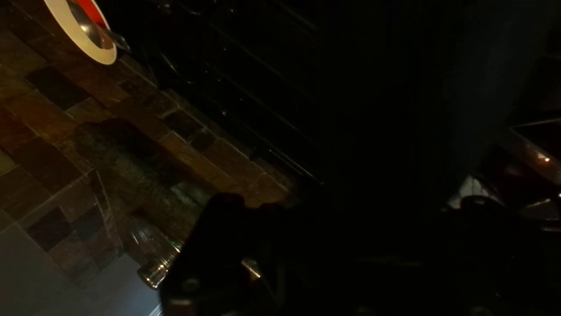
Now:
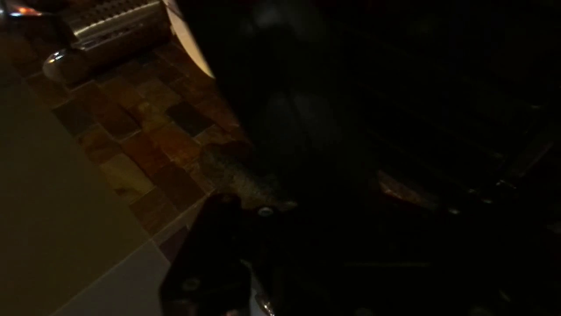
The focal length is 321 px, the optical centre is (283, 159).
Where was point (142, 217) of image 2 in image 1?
[3, 199]
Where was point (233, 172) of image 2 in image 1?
[115, 155]
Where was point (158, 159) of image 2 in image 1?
[20, 134]
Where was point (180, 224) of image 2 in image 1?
[52, 206]
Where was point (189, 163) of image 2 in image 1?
[61, 140]
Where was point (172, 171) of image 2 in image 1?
[39, 149]
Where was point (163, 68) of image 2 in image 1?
[19, 20]
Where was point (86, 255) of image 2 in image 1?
out of view
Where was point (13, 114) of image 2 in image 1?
out of view
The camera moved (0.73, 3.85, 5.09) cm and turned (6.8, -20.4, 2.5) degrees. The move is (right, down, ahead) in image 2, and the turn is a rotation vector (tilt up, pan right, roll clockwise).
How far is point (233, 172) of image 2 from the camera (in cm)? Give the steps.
In image 1: (115, 155)
Lens distortion: small
Without the rotation = (115, 155) rotated by (-6.8, 20.4, -2.5) degrees = (243, 196)
Parallax in y = 196 - 172 = 24 px
Pixels from centre = 196 - 159 = 37 px
Depth = (focal length * move down - pixels from centre * move ahead) / parallax = (321 * 3.85 - 37 * 5.09) / 24 = (1235.85 - 188.33) / 24 = 1047.52 / 24 = 43.6 cm
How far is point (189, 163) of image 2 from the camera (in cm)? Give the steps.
In image 1: (61, 140)
Lens distortion: small
Without the rotation = (61, 140) rotated by (-6.8, 20.4, -2.5) degrees = (201, 184)
Parallax in y = 184 - 163 = 21 px
Pixels from centre = 184 - 159 = 25 px
Depth = (focal length * move down - pixels from centre * move ahead) / parallax = (321 * 3.85 - 25 * 5.09) / 21 = (1235.85 - 127.25) / 21 = 1108.6 / 21 = 52.8 cm
